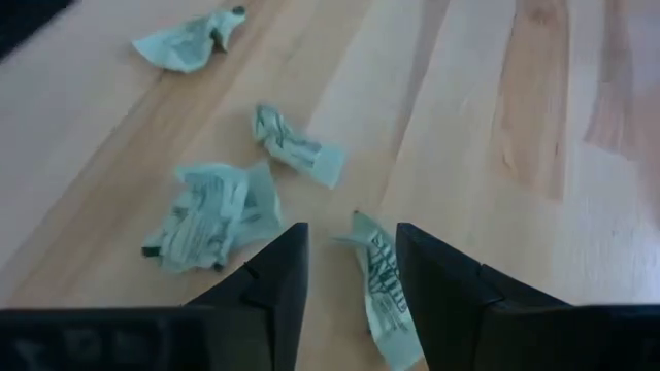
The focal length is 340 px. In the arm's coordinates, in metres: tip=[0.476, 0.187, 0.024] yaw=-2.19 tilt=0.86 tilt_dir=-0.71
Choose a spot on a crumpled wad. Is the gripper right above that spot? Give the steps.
Crumpled wad: at (208, 212)
Going straight down, the gripper lands at: (345, 267)
Gap right in the image: about -0.052 m
Gap up in the image: about 0.012 m
Image right, in the arm's axes = (cos(yaw), sin(yaw)) = (cos(-2.19), sin(-2.19)) = (-0.580, -0.814)
Image up, in the arm's axes = (-sin(yaw), cos(yaw)) = (0.814, -0.580)
Move = gap right * image right + gap up * image up = -0.052 * (-0.580, -0.814) + 0.012 * (0.814, -0.580) = (0.040, 0.035) m
Goal = tip + move = (0.476, 0.187) + (0.040, 0.035) = (0.516, 0.222) m
Length of the move = sqrt(0.040^2 + 0.035^2) = 0.053 m
Lined up (within 0.02 m)? 0.053 >= 0.02, so no
